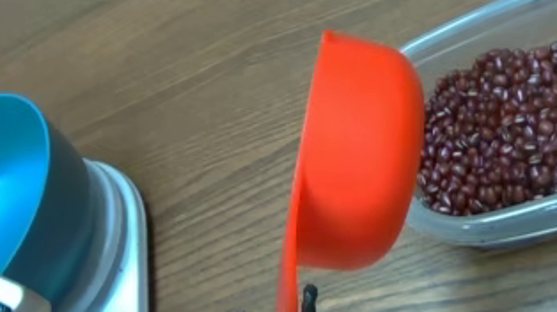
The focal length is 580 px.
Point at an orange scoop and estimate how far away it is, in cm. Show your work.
Pixel: (359, 151)
Opposite edges: (297, 172), (412, 192)
Span in the image = √((412 − 297)² + (192 − 172)²) = 117 px
True span ≈ 2.7 cm
Depth = focal length × true span ÷ span in the image = 580 × 2.7 ÷ 117 = 13.4 cm
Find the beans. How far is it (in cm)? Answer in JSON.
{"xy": [552, 117], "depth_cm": 27.9}
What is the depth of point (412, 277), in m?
0.321
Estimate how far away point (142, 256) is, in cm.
38.6
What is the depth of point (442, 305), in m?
0.307
